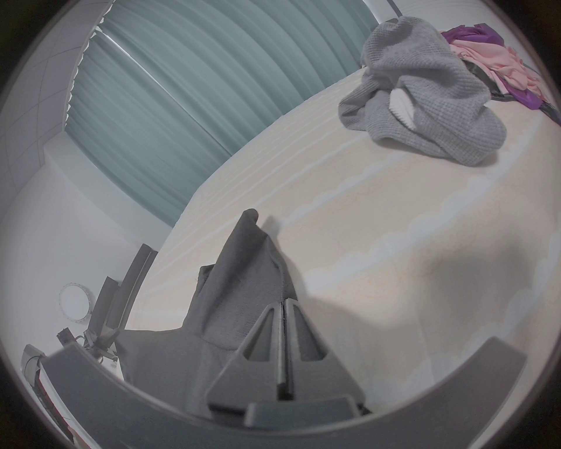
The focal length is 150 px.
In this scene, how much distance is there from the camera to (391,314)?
0.204 feet

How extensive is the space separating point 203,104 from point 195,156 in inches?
20.39

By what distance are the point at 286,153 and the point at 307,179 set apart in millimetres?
150

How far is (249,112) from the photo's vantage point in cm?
104.7

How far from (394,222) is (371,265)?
1.35 inches

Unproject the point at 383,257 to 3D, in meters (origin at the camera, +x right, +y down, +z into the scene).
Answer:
(0.065, 0.021, 0.083)

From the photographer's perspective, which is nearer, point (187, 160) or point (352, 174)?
point (352, 174)

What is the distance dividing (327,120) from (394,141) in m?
0.208

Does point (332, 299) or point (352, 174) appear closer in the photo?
point (332, 299)

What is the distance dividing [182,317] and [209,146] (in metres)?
1.468

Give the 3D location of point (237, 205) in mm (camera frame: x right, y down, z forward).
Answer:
(-86, -38, 298)

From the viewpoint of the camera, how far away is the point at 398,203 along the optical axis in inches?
3.73

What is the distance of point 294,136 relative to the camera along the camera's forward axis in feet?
1.168

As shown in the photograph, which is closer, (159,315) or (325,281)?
(325,281)

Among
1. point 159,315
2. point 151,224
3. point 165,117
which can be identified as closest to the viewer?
point 159,315

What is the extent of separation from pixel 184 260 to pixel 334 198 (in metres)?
0.349

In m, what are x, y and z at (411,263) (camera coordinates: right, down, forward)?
(0.077, 0.023, 0.070)

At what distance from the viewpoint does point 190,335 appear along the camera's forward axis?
0.451ft

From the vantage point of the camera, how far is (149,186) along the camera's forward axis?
1.547 meters

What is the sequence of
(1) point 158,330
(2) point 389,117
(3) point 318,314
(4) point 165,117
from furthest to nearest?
(4) point 165,117, (1) point 158,330, (2) point 389,117, (3) point 318,314

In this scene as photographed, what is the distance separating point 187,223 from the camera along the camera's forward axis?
580 millimetres

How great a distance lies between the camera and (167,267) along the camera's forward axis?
0.401 m

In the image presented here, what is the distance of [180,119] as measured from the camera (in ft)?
3.426
